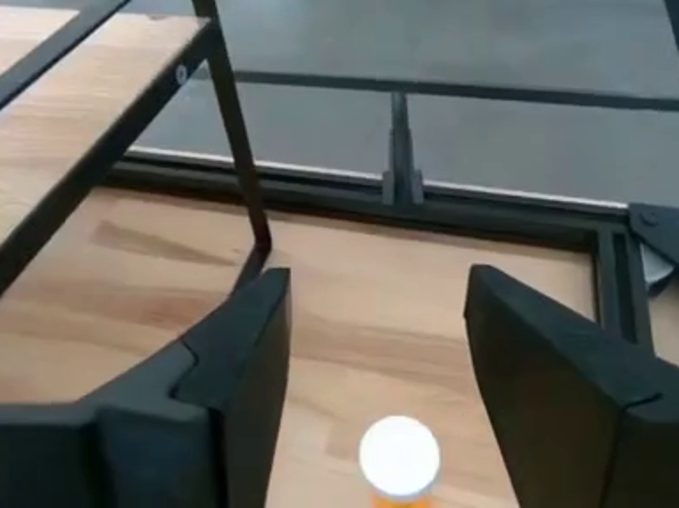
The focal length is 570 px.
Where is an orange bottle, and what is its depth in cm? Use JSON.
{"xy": [397, 461], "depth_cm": 18.8}
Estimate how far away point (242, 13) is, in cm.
249.7
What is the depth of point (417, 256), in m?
0.321
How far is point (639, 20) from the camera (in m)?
2.082
